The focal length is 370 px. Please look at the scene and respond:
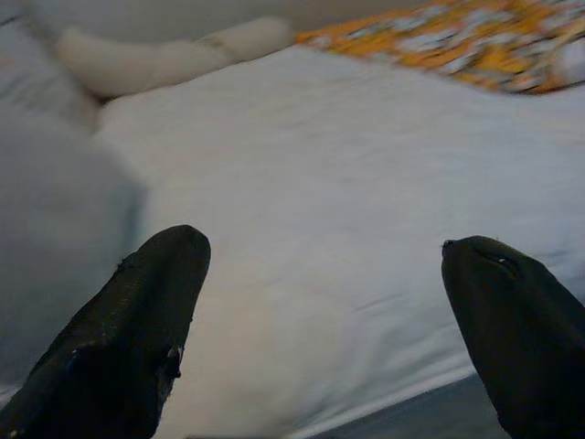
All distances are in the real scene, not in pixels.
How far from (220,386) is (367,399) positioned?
127 mm

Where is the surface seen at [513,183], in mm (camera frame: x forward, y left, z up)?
(447, -268, 45)

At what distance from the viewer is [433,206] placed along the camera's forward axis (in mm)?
437

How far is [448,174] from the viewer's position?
19.02 inches

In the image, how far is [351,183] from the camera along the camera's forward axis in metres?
0.505

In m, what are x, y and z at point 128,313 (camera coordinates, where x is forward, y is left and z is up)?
(0.063, 0.028, -0.016)

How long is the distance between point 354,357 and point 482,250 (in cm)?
26.9

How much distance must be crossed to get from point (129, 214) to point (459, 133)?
499 millimetres

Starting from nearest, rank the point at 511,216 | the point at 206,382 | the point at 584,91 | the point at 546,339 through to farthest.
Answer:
the point at 546,339
the point at 206,382
the point at 511,216
the point at 584,91

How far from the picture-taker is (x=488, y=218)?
1.339 ft

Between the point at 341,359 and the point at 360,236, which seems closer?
the point at 341,359

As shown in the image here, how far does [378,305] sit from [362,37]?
1.032m

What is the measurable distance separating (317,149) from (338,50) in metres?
0.613

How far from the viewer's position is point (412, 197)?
1.498 feet

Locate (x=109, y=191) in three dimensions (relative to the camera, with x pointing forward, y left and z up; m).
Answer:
(0.470, 0.230, 0.036)

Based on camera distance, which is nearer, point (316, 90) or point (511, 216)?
point (511, 216)

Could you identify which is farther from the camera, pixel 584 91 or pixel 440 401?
pixel 584 91

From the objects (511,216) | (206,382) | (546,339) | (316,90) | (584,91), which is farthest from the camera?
(316,90)

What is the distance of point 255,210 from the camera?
490 mm

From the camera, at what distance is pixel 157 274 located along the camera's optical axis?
73mm

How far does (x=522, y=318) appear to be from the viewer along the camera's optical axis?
0.226ft

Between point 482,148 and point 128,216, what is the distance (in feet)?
1.649

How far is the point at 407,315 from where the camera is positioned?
0.342 m
